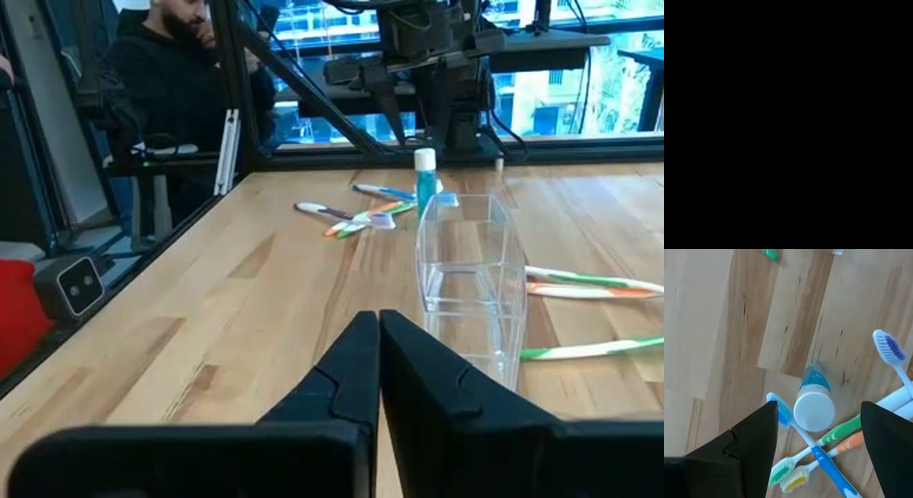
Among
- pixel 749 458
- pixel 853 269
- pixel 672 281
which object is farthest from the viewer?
pixel 672 281

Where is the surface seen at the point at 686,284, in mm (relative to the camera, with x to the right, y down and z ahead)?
(-102, -89, 229)

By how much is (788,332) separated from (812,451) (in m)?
0.126

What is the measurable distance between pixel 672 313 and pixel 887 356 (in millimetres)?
215

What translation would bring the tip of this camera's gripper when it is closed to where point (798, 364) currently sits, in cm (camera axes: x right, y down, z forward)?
(-0.5, -2.9, 11.8)

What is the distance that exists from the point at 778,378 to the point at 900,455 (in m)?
0.170

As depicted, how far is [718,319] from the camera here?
0.757ft

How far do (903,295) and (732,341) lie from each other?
0.171 m

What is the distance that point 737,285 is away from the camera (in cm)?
22.2

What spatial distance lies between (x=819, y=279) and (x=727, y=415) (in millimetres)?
169

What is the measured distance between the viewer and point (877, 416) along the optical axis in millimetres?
85

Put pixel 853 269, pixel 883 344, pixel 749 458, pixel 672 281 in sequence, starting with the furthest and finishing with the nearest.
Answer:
1. pixel 672 281
2. pixel 853 269
3. pixel 883 344
4. pixel 749 458

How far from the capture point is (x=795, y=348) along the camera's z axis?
8.83 inches

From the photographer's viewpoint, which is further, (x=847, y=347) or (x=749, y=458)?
(x=847, y=347)

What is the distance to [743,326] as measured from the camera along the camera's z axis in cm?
22.8

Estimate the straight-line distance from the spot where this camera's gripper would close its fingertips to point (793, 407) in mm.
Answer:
126

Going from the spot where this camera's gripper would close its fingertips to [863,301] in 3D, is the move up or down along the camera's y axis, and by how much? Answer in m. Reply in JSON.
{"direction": "up", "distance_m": 0.088}

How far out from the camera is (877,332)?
0.172m

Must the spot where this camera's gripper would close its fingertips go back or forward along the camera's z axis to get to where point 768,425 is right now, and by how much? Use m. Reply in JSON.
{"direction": "back", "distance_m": 0.023}

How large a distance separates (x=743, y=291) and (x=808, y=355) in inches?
3.52

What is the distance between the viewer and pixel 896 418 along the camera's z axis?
8.2 cm

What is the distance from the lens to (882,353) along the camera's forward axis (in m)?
0.181

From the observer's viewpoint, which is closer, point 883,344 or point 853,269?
point 883,344

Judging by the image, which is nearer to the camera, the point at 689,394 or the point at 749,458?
the point at 749,458

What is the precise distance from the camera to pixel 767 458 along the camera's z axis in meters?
0.086

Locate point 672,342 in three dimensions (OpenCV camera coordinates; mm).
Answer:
(-123, -33, 242)

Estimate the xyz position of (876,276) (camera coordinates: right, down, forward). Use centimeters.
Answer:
(8.1, -9.0, 20.3)
